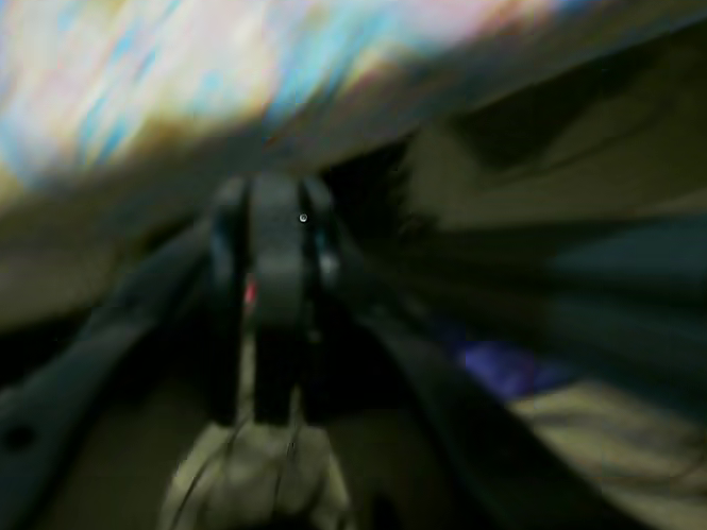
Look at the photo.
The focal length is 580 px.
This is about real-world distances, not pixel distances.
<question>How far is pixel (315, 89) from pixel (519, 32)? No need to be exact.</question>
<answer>roughly 0.06 m</answer>
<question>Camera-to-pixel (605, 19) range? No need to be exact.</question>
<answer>Roughly 0.18 m.</answer>
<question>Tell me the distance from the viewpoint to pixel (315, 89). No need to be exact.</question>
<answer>The camera is 0.16 m from pixel (315, 89).</answer>
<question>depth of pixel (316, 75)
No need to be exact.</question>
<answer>0.16 m or so.</answer>
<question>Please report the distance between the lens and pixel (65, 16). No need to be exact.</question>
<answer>Pixel (65, 16) sits about 0.15 m away.</answer>
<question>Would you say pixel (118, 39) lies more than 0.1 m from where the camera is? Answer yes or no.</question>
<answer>Yes</answer>
